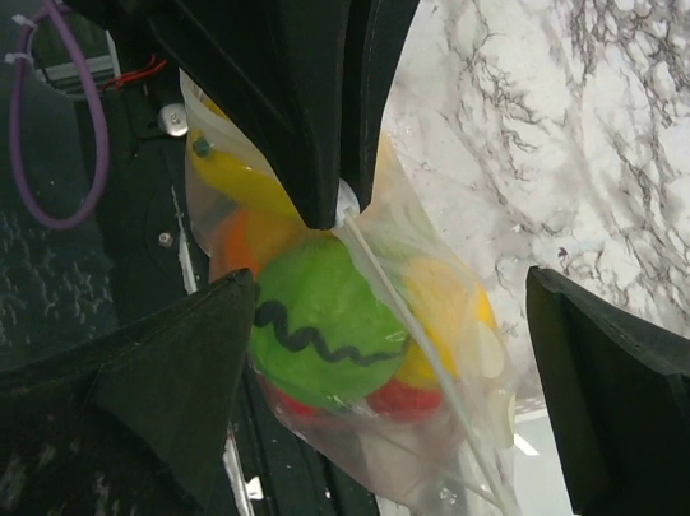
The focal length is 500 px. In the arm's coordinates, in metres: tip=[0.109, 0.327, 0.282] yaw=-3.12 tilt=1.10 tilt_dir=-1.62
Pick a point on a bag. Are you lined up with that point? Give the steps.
Bag: pixel (378, 353)
Where the gripper would land if it went straight down: (387, 285)
Gap right in the image: about -0.001 m
Gap up in the image: about -0.024 m
Image right, in the arm's axes = (cos(yaw), sin(yaw)) = (cos(-3.12), sin(-3.12)) = (-1.000, -0.022)
Image up, in the arm's axes = (-sin(yaw), cos(yaw)) = (0.022, -1.000)
Move = gap right * image right + gap up * image up = -0.001 * (-1.000, -0.022) + (-0.024) * (0.022, -1.000) = (0.000, 0.024) m
New position = tip + move = (0.109, 0.327) + (0.000, 0.024) = (0.109, 0.351) m
Distance to move = sqrt(0.000^2 + 0.024^2) = 0.024 m
Lined up (within 0.02 m)? 0.024 >= 0.02, so no
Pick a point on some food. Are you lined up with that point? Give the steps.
Food: pixel (327, 344)
Where the gripper would land if it went straight down: (387, 285)
Gap right in the image: about -0.021 m
Gap up in the image: about -0.021 m
Image right, in the arm's axes = (cos(yaw), sin(yaw)) = (cos(-3.12), sin(-3.12)) = (-1.000, -0.022)
Image up, in the arm's axes = (-sin(yaw), cos(yaw)) = (0.022, -1.000)
Move = gap right * image right + gap up * image up = -0.021 * (-1.000, -0.022) + (-0.021) * (0.022, -1.000) = (0.021, 0.021) m
New position = tip + move = (0.109, 0.327) + (0.021, 0.021) = (0.130, 0.348) m
Distance to move = sqrt(0.021^2 + 0.021^2) = 0.030 m
Lined up (within 0.02 m)? 0.030 >= 0.02, so no
